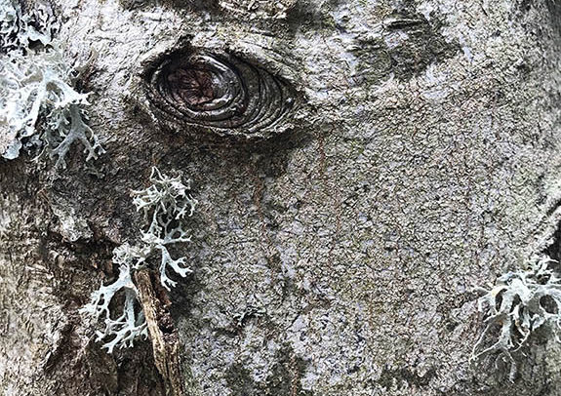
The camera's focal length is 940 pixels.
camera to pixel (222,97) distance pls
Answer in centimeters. Its depth is about 33.8 cm.
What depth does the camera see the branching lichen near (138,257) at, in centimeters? Roughly 34.7 cm.
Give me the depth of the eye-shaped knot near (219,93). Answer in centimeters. Approximately 33.9 cm.
